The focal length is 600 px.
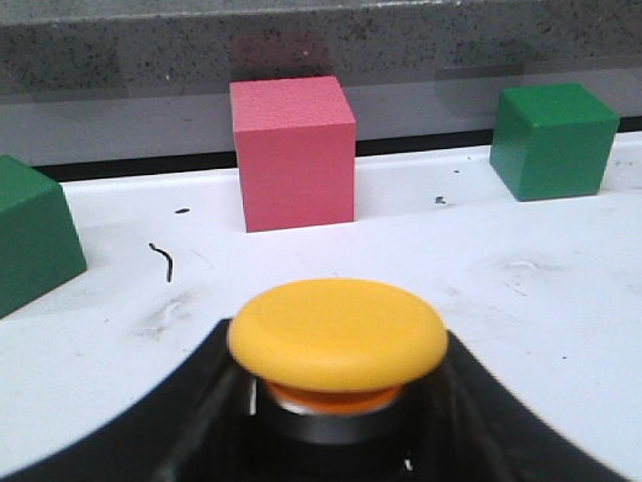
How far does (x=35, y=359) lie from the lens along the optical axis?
25.3 centimetres

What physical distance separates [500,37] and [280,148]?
154mm

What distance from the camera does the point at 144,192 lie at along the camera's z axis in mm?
353

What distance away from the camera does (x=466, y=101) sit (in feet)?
1.243

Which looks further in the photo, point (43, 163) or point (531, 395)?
point (43, 163)

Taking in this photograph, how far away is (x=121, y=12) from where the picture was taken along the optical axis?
0.320m

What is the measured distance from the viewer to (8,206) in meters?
0.256

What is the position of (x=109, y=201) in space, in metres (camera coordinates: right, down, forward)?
(-0.119, -0.022, 0.347)

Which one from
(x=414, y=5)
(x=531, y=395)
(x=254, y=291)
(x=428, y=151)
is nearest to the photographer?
(x=531, y=395)

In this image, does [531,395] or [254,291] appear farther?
[254,291]

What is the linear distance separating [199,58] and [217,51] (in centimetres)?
1.1

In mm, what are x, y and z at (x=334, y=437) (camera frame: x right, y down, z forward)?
(2, 31, 97)

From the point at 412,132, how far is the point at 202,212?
0.147 meters

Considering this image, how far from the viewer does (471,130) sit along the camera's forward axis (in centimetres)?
39.6

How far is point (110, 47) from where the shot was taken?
1.061ft

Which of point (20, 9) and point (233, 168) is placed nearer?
point (20, 9)

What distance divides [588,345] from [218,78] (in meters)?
0.235

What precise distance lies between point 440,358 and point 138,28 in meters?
0.278

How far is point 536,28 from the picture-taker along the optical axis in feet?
1.138

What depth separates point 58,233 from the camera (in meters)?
0.277

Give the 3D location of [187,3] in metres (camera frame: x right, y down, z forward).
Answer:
(-0.073, -0.131, 0.335)

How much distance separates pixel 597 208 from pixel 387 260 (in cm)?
12.9

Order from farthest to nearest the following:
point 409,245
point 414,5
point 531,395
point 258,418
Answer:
point 414,5, point 409,245, point 531,395, point 258,418
